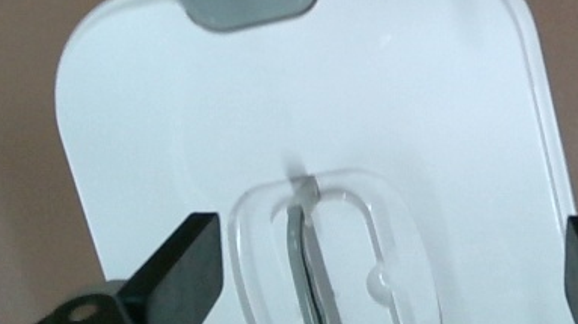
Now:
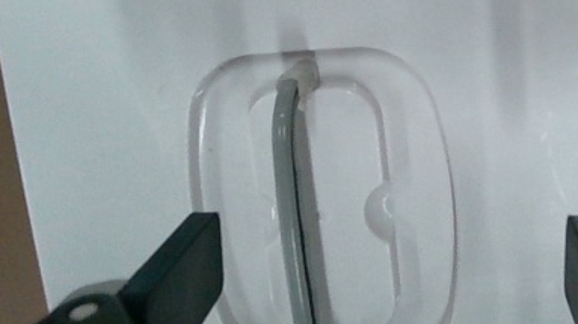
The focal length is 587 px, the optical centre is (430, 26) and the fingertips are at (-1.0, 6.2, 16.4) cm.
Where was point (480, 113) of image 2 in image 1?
[440, 206]
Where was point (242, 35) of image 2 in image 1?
[258, 169]
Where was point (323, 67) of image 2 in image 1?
[321, 184]
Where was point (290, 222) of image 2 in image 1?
[304, 292]
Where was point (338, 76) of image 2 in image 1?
[333, 189]
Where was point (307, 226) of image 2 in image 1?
[319, 297]
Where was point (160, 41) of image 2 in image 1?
[199, 180]
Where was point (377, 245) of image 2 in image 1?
[380, 310]
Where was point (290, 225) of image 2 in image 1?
[304, 294]
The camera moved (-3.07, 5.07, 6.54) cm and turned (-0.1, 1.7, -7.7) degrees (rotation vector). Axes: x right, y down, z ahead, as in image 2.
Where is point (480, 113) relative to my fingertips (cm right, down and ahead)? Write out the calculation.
Match in image 1: (440, 206)
Lens distortion: small
Corrected for the turn = (440, 206) rotated by (0.1, -1.7, 7.7) degrees = (398, 204)
Parallax in y = 204 - 113 = 91 px
Pixels from centre = 204 - 26 = 178 px
Depth = (focal length · move down - pixels from centre · move ahead) / parallax = (587 · 5.07 - 178 · 6.54) / 91 = (2976.09 - 1164.12) / 91 = 1811.97 / 91 = 19.9 cm
Right of the camera = (x - centre x) · depth / focal length = (480 - 430) · 19.9 / 587 = 1.7 cm
Down from the camera = (y - centre y) · depth / focal length = (113 - 26) · 19.9 / 587 = 2.9 cm
From the fingertips = (right, down, depth) - fingertips = (1.7, 2.9, 19.9) - (-1.0, 6.2, 16.4) = (2.7, -3.3, 3.5) cm
Between the fingers? no
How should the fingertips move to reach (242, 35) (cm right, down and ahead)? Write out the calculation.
Match in image 1: (258, 169)
Lens distortion: small
Corrected for the turn = (258, 169) rotated by (0.1, -1.7, 7.7) degrees = (221, 144)
Parallax in y = 144 - 35 = 109 px
Pixels from centre = 144 - 26 = 118 px
Depth = (focal length · move down - pixels from centre · move ahead) / parallax = (587 · 5.07 - 118 · 6.54) / 109 = (2976.09 - 771.72) / 109 = 2204.37 / 109 = 20.2 cm
Right of the camera = (x - centre x) · depth / focal length = (242 - 430) · 20.2 / 587 = -6.5 cm
Down from the camera = (y - centre y) · depth / focal length = (35 - 26) · 20.2 / 587 = 0.3 cm
From the fingertips = (right, down, depth) - fingertips = (-6.5, 0.3, 20.2) - (-1.0, 6.2, 16.4) = (-5.5, -5.9, 3.8) cm
Between the fingers? no
